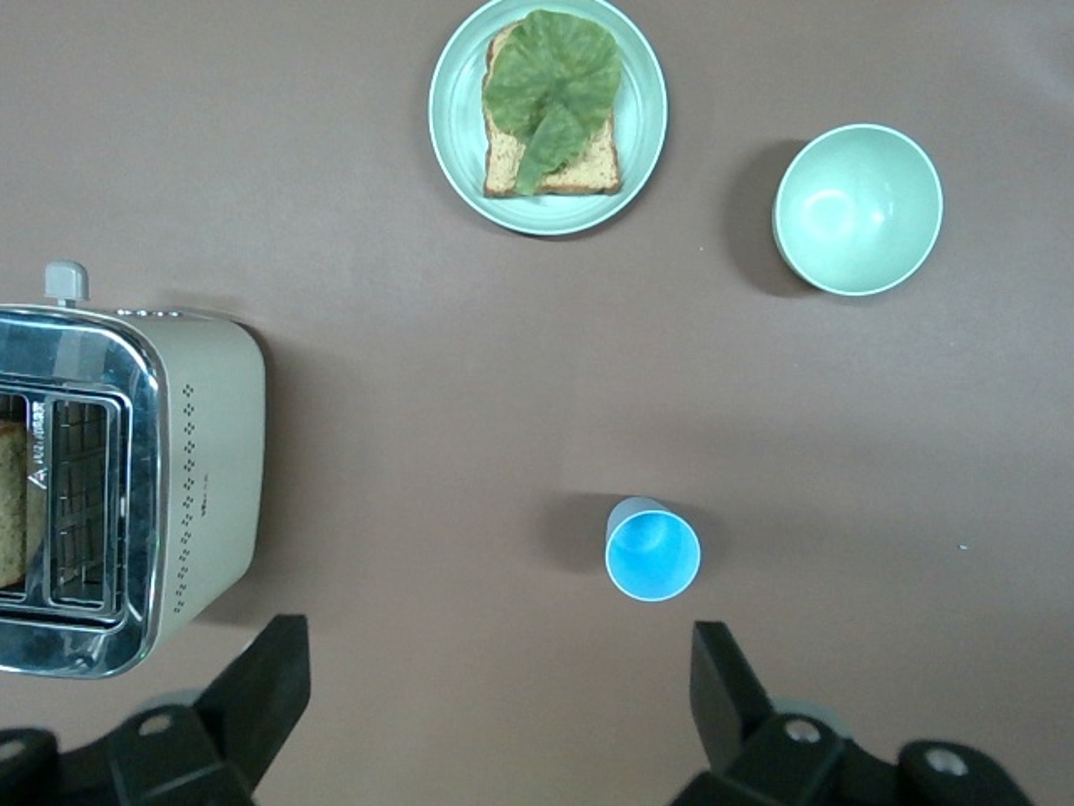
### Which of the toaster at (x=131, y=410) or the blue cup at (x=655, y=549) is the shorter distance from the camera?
The toaster.

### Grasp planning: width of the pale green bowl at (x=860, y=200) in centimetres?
13.2 cm.

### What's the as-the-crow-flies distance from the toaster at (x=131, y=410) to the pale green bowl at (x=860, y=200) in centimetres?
58.6 cm.

